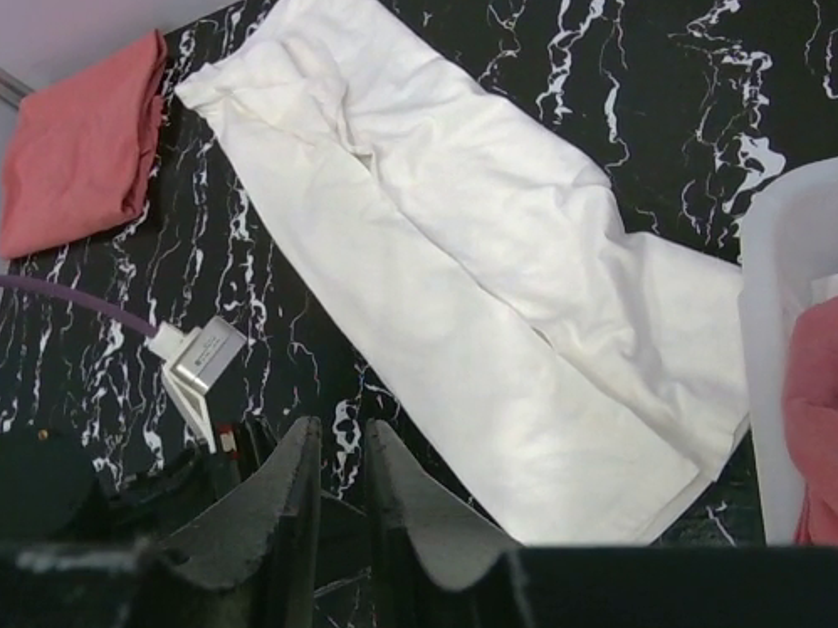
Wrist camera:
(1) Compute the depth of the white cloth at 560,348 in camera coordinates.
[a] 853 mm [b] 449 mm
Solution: b
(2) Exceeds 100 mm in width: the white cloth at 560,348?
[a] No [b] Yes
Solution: b
